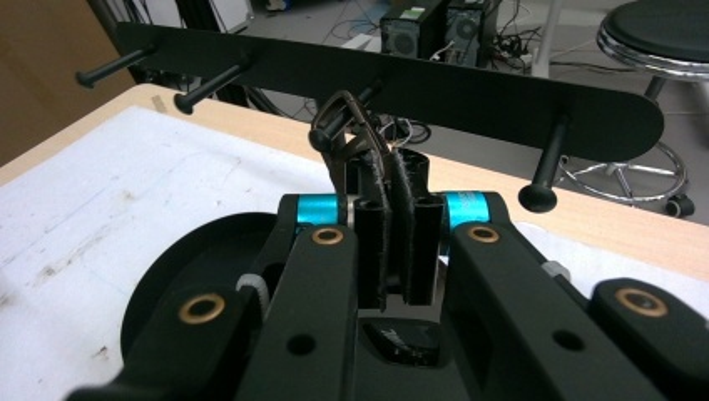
depth order the spot at (447, 39) vs the spot at (117, 126) - farther = The spot at (447, 39).
closer one (the spot at (82, 294), the spot at (30, 77)) = The spot at (82, 294).
deeper of the spot at (183, 127) and the spot at (646, 264) = The spot at (183, 127).
camera-to-spot at (166, 296) distance = 299 millimeters.
